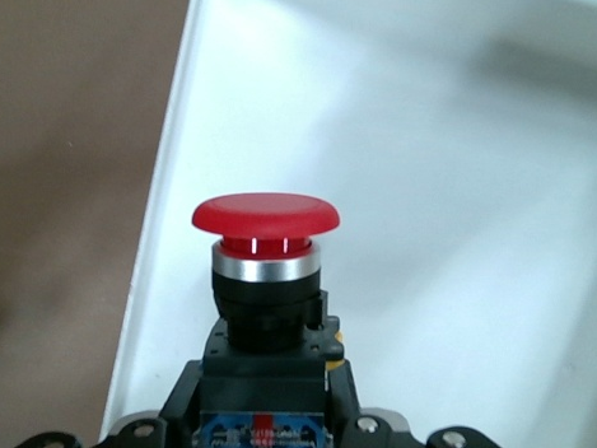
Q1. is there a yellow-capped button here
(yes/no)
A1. No.

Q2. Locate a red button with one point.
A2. (x=264, y=218)

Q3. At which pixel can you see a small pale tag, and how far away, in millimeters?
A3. Can't see any small pale tag.

